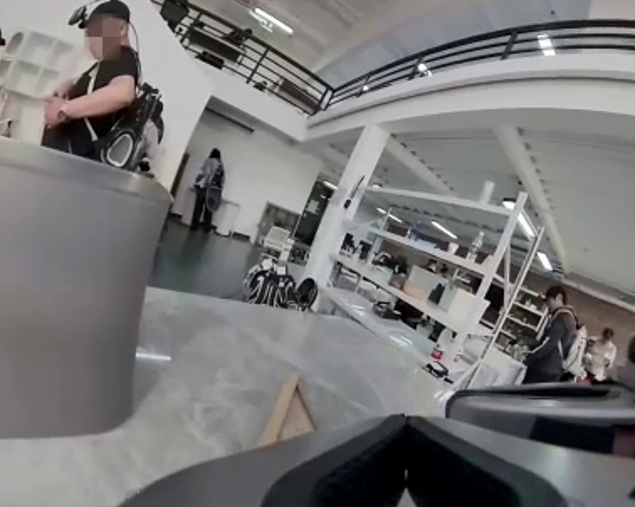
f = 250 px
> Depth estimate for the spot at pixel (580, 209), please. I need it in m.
2.150 m
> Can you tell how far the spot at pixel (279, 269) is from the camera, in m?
2.490 m
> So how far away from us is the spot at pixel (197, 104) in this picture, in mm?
2953 mm
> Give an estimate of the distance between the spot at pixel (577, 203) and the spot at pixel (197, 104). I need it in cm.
482.9 cm
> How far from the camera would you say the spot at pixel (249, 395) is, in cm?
34.5 cm
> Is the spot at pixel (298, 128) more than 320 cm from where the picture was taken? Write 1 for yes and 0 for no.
1
